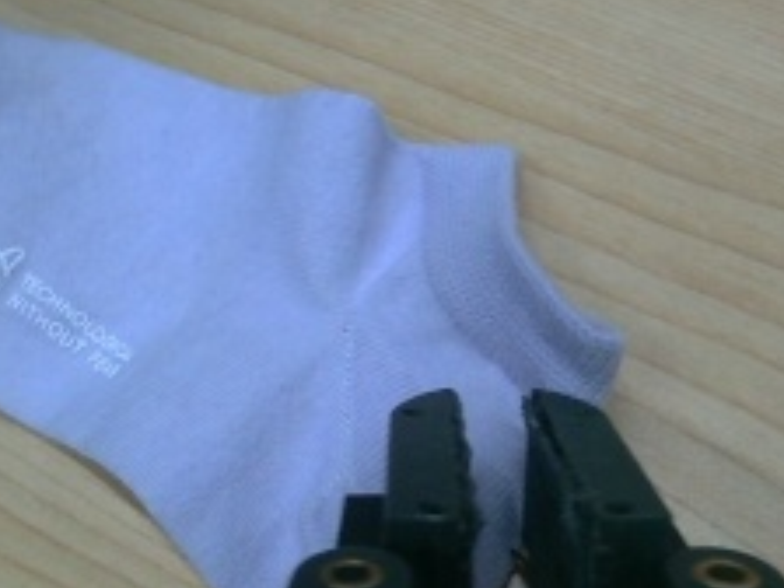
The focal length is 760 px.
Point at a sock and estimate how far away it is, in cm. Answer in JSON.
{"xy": [194, 267], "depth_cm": 14.2}
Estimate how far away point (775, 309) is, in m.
0.121
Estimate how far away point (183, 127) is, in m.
0.158
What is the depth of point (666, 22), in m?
0.156
